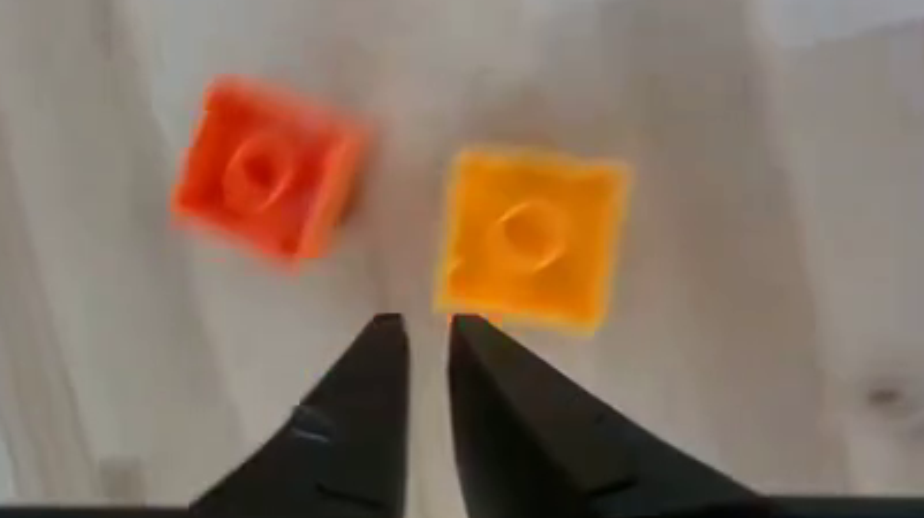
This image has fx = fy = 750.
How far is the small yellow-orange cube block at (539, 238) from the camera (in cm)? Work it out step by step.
True size ≈ 3.3 cm
Endpoints: (446, 224), (617, 250)
Apparent size = √((617 − 446)² + (250 − 224)²) = 173 px
Distance = focal length × true size ÷ apparent size = 750 × 3.3 ÷ 173 = 14.3 cm
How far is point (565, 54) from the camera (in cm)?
16.1
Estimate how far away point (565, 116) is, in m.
0.163
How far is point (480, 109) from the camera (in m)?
0.167
